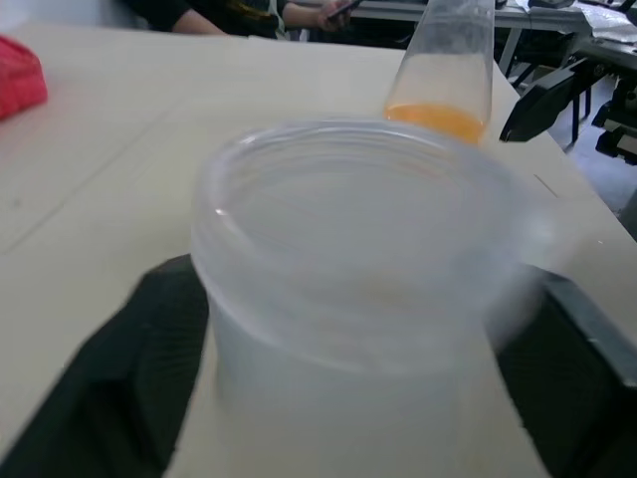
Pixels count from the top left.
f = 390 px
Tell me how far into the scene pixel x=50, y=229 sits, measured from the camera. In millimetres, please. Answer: 257 mm
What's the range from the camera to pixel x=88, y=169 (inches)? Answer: 12.5 in
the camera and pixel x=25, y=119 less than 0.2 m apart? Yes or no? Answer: No
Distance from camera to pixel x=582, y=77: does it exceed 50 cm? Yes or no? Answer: No
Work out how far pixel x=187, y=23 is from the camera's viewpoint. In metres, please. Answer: 0.915 m
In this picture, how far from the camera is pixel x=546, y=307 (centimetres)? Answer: 7.3 cm
